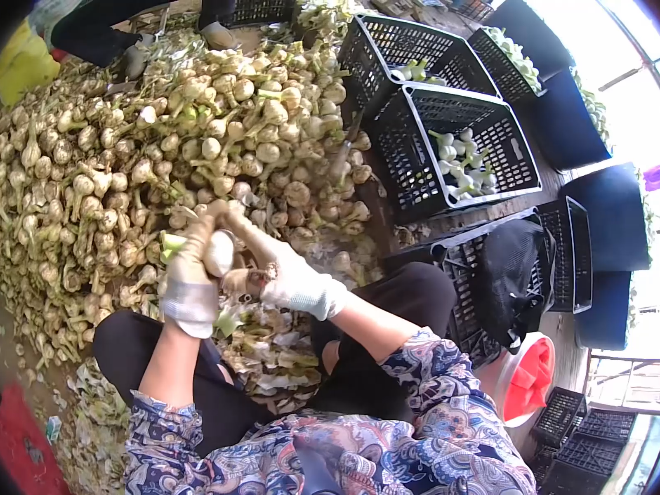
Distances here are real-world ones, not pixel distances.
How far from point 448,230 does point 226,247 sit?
631mm

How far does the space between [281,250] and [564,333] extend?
1438 millimetres

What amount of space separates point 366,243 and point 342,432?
0.548 metres

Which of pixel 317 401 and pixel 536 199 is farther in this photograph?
pixel 536 199

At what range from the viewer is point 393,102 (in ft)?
1.733

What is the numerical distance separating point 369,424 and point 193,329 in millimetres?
223

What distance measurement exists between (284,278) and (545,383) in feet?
2.627

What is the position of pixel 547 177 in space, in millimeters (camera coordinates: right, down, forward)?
(1094, -365, 899)

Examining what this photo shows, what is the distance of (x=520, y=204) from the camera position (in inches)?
31.85

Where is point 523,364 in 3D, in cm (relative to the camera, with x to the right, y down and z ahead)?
(42.5, 25.2, 39.5)

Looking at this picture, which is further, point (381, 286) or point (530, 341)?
point (530, 341)

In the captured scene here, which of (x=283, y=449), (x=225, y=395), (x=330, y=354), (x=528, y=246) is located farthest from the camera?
(x=330, y=354)

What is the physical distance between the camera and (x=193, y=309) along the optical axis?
0.245 meters

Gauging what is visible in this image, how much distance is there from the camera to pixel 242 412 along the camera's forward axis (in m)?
0.370

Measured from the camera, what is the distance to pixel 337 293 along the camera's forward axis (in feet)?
0.940

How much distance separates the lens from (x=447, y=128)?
2.199 feet

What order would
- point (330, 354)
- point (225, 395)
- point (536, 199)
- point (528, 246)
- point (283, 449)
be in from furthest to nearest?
point (536, 199) > point (330, 354) > point (528, 246) > point (225, 395) > point (283, 449)

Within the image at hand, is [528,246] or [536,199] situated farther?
[536,199]

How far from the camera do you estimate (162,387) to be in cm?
21.5

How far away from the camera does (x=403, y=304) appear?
353 millimetres

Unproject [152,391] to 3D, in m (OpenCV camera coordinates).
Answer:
(-0.210, 0.167, 0.210)

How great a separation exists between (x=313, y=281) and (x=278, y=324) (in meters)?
0.381

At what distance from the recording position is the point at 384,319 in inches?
11.57
